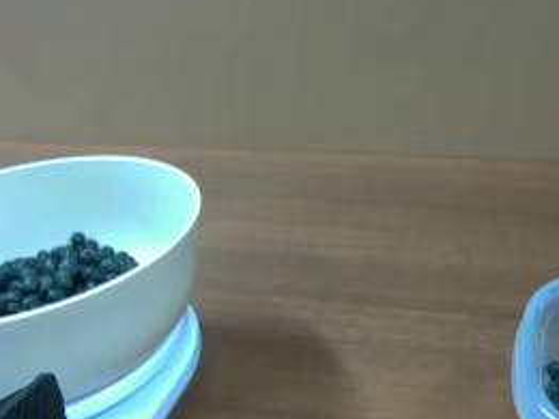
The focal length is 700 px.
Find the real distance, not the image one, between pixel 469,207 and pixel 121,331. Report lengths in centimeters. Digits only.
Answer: 30.8
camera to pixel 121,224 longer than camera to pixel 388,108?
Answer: Nope
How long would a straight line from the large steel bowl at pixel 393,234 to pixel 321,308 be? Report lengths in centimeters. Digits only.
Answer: Can't see any large steel bowl
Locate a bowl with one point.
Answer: 48,310
